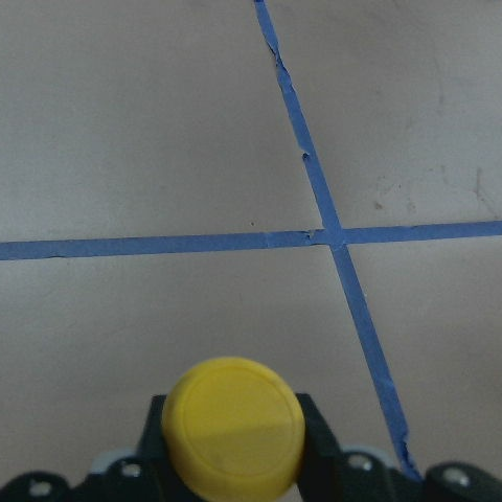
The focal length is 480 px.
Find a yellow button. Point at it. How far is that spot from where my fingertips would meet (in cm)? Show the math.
Where the fingertips would meet: at (230, 429), depth: about 16.0 cm
Yellow button: at (232, 417), depth: about 14.2 cm
Ahead = object depth - fingertip depth = 14.2 - 16.0 = -1.8 cm
Right of the fingertips: about -0.1 cm
Down from the fingertips: about -1.0 cm
Total distance = sqrt(ahead^2 + right^2 + down^2) = sqrt((-1.8)^2 + (-0.1)^2 + (-1.0)^2) = 2.1 cm
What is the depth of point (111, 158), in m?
0.279
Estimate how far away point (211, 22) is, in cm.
35.5
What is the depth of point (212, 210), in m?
0.270
